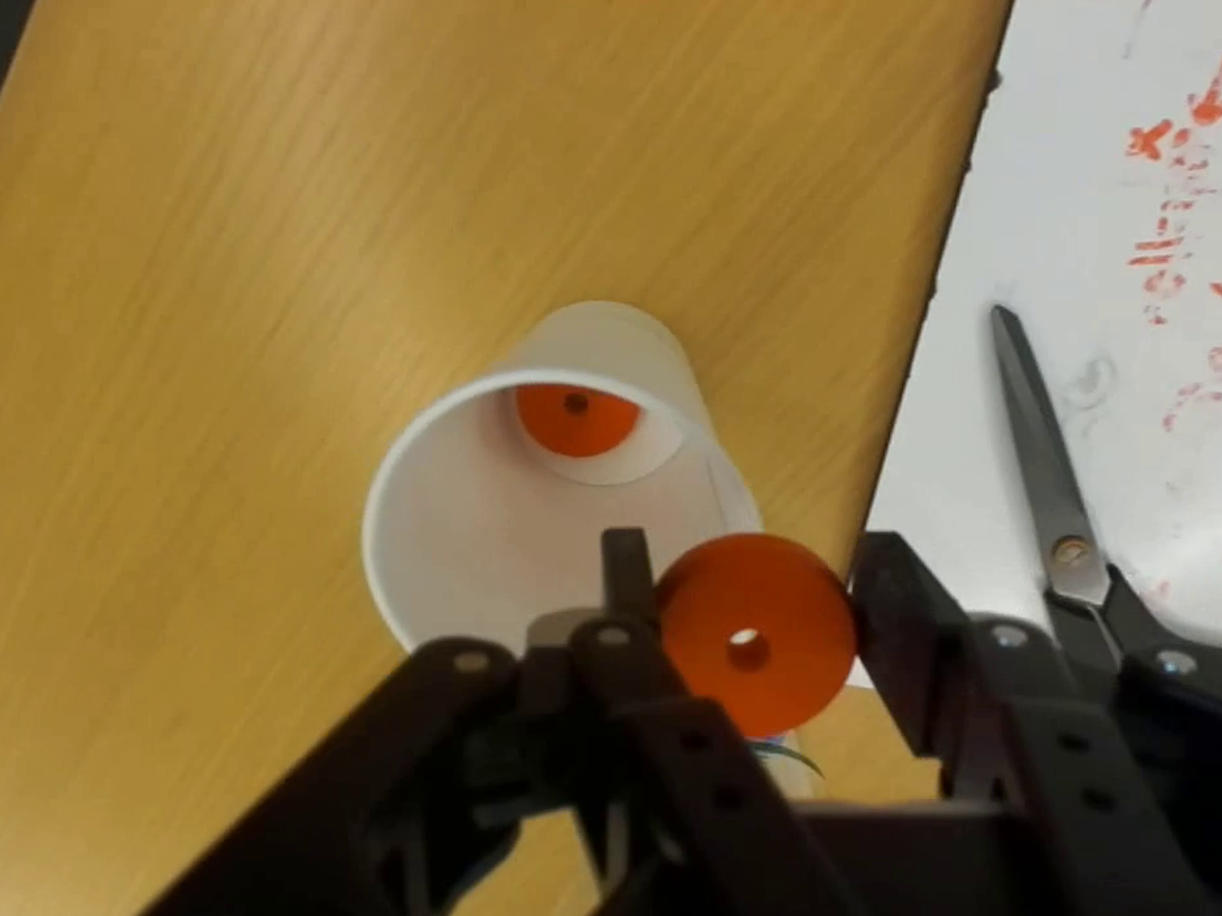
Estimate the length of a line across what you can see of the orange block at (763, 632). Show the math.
True size ≈ 3.6 cm
Endpoints: (684, 553), (831, 700)
Apparent size = √((831 - 684)² + (700 - 553)²) = 208 px
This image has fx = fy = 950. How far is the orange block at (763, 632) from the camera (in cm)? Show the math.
Depth = focal length · true size / apparent size = 950 · 3.6 / 208 = 16.4 cm
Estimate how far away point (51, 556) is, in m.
0.354
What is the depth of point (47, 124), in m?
0.286
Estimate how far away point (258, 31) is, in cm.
26.8
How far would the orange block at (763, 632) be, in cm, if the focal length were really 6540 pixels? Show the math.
Depth = focal length · true size / apparent size = 6540 · 3.6 / 208 = 113.2 cm
